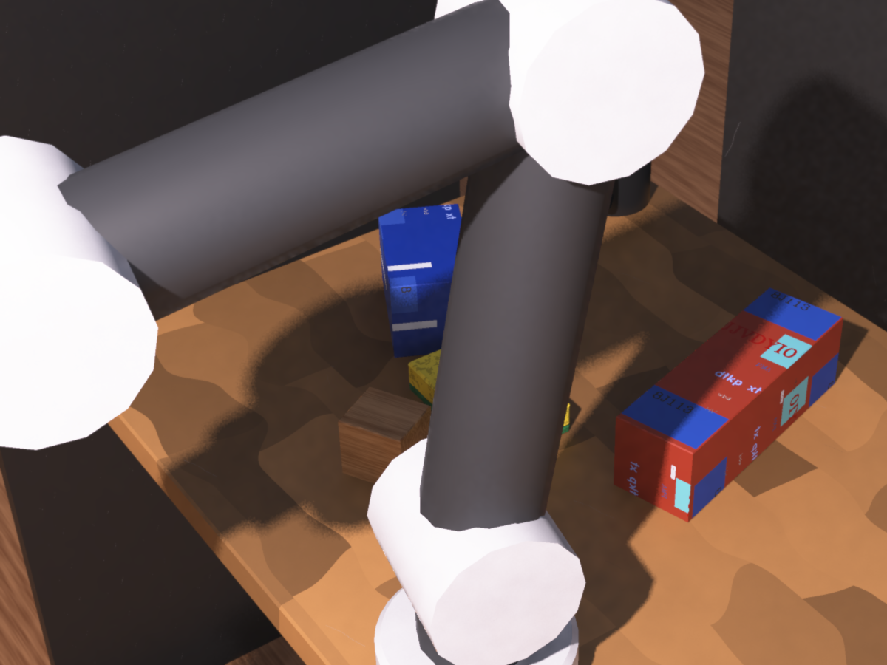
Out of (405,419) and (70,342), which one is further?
(405,419)

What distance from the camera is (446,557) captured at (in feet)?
3.063

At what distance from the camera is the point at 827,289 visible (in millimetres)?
1651

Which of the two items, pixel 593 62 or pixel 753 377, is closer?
pixel 593 62

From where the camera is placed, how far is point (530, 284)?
84.9 cm

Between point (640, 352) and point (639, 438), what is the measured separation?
179mm

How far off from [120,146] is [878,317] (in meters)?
0.749

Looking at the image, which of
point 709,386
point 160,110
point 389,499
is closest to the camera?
point 389,499

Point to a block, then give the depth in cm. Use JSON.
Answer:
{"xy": [380, 432], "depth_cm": 116.9}

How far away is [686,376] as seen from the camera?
1186 millimetres

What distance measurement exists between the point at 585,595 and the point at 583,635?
0.118ft

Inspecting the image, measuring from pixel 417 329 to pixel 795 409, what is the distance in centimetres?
29.9

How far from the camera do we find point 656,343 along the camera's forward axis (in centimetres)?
132.6

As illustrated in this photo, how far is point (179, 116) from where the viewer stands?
160.5 cm

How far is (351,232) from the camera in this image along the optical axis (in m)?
1.804

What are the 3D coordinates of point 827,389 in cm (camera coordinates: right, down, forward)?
(29.4, 4.4, 126.8)

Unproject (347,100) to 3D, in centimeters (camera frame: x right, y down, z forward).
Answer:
(-4.3, -10.5, 74.8)

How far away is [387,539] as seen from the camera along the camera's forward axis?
3.246 ft
